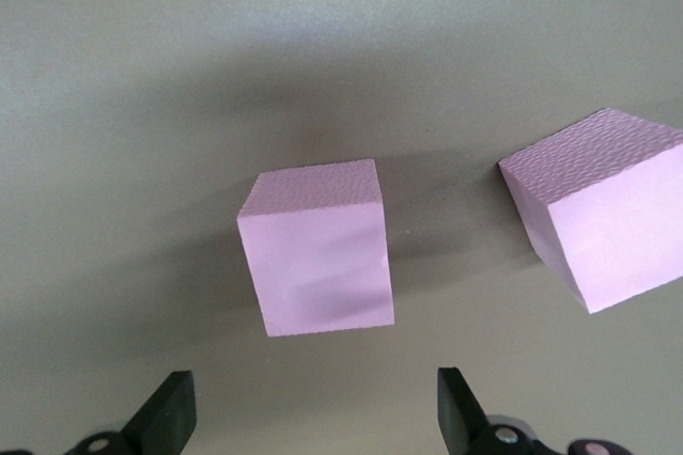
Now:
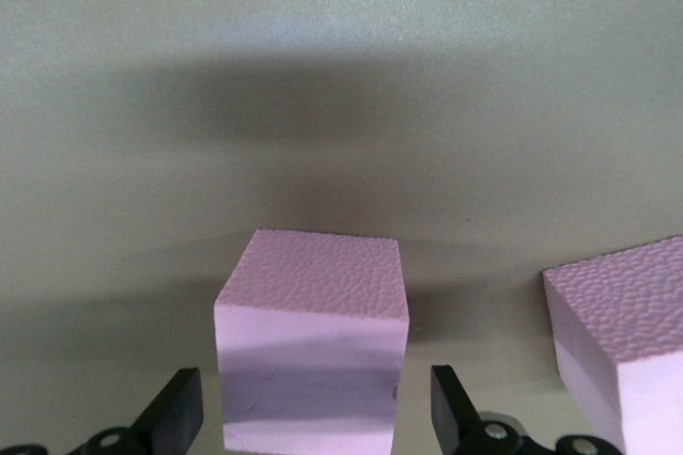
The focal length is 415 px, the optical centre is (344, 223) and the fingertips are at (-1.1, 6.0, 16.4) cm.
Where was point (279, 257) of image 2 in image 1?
[281, 185]
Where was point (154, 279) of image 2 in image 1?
[187, 232]
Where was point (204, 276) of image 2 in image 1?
[226, 221]
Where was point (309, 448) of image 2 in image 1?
[331, 323]
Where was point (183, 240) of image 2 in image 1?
[204, 194]
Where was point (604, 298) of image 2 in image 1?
[543, 167]
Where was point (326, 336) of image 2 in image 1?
[323, 226]
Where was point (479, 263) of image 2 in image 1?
[445, 165]
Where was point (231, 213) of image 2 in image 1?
[239, 166]
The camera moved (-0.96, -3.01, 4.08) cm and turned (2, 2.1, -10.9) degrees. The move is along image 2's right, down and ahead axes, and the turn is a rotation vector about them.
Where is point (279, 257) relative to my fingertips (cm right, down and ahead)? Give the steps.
Same point in image 1: (281, 185)
Lens distortion: small
With the camera's turn undone = (281, 185) rotated by (-2, -2.1, 10.9) degrees = (273, 187)
Disparity in y = 187 - 257 = -70 px
Pixels from centre = 187 - 223 = -36 px
Depth = (focal length * move down - pixels from centre * move ahead) / disparity = (415 * (-3.01) - (-36) * 4.08) / (-70) = (-1249.15 - (-146.88)) / (-70) = -1102.27 / (-70) = 15.7 cm
Right of the camera = (x - centre x) * depth / focal length = (279 - 344) * 15.7 / 415 = -2.5 cm
Down from the camera = (y - centre y) * depth / focal length = (257 - 223) * 15.7 / 415 = 1.3 cm
From the fingertips = (right, down, depth) - fingertips = (-2.5, 1.3, 15.7) - (-1.1, 6.0, 16.4) = (-1.4, -4.7, -0.7) cm
Between the fingers? no
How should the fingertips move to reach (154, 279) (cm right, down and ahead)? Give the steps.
Same point in image 1: (187, 232)
Lens distortion: small
With the camera's turn undone = (187, 232) rotated by (-2, -2.1, 10.9) degrees = (169, 215)
Disparity in y = 215 - 279 = -64 px
Pixels from centre = 215 - 223 = -8 px
Depth = (focal length * move down - pixels from centre * move ahead) / disparity = (415 * (-3.01) - (-8) * 4.08) / (-64) = (-1249.15 - (-32.64)) / (-64) = -1216.51 / (-64) = 19.0 cm
Right of the camera = (x - centre x) * depth / focal length = (154 - 344) * 19.0 / 415 = -8.7 cm
Down from the camera = (y - centre y) * depth / focal length = (279 - 223) * 19.0 / 415 = 2.6 cm
From the fingertips = (right, down, depth) - fingertips = (-8.7, 2.6, 19.0) - (-1.1, 6.0, 16.4) = (-7.6, -3.4, 2.6) cm
Between the fingers? no
